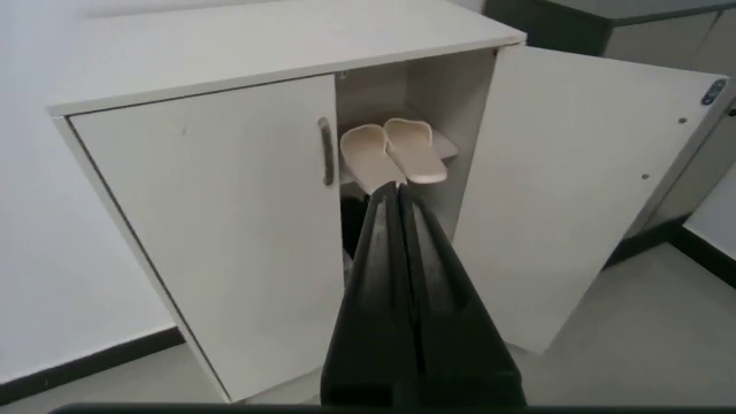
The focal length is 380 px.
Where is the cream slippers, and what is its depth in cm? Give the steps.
Position in the image: (400, 152)
Edges: (345, 162), (432, 147)
Size in pixels = √((432 − 345)² + (162 − 147)²) = 88 px
True size ≈ 16.3 cm
Depth = focal length × true size / size in pixels = 380 × 16.3 / 88 = 70.4 cm
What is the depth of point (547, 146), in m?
0.58
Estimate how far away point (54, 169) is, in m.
0.67
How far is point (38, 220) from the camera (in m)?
0.71
